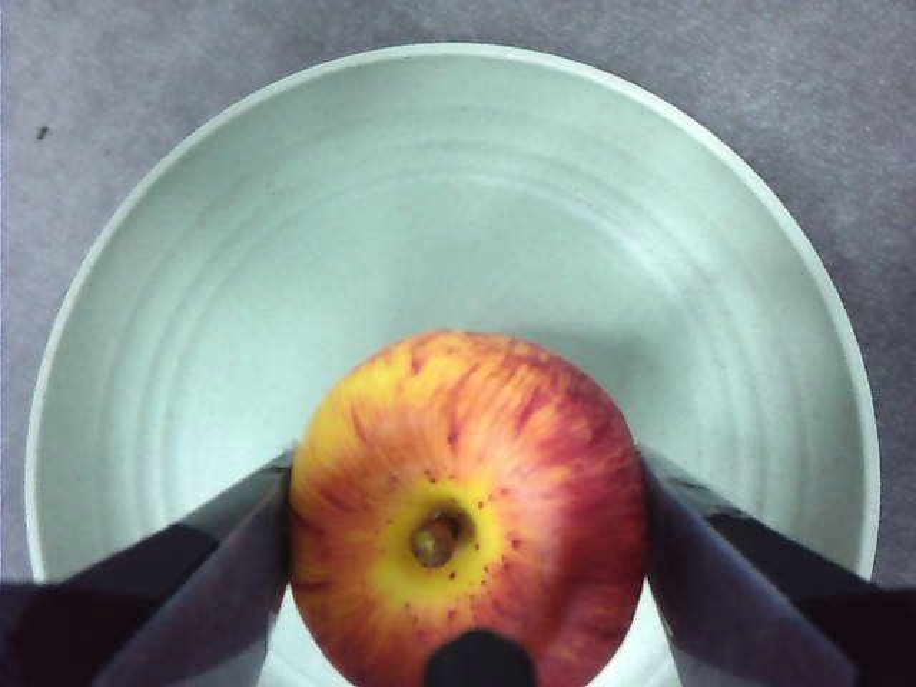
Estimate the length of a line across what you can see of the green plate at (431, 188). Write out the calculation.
True size ≈ 18.9 cm
Edge pixels: (60, 311), (843, 310)
Apparent size = √((843 - 60)² + (311 - 310)²) = 783 px
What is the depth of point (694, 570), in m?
0.10
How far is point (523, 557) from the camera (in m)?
0.10
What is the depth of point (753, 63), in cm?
17.7
